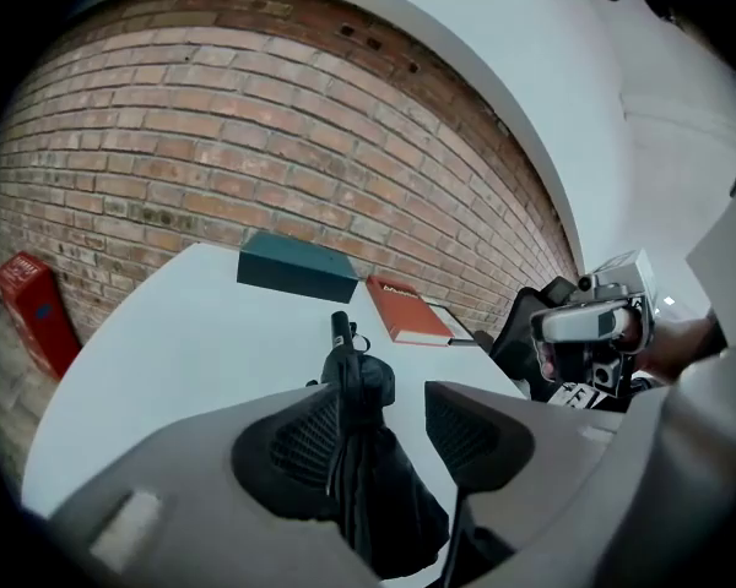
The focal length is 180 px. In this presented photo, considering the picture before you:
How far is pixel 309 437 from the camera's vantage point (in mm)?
65

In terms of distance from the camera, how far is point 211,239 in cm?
39.3

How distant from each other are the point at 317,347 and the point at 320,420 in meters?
0.218

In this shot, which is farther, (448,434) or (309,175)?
(309,175)

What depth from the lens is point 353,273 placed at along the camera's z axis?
42.1cm

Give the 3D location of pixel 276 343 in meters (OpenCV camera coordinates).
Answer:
(-0.136, 0.073, 0.255)

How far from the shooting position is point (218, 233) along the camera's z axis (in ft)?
1.287

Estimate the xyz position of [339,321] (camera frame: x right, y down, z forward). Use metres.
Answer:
(-0.047, 0.045, 0.298)

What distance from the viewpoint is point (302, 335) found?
0.960 ft

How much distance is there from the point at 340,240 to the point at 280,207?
0.179 meters

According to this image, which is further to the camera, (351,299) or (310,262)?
(351,299)

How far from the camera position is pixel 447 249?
24.55 inches

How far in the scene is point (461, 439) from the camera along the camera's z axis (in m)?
0.057

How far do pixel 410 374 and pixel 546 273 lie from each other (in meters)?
1.378

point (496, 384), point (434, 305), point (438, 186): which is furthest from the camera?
point (434, 305)

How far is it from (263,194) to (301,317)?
0.317 m

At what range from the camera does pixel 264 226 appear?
422 mm

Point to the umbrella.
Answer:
[360, 397]
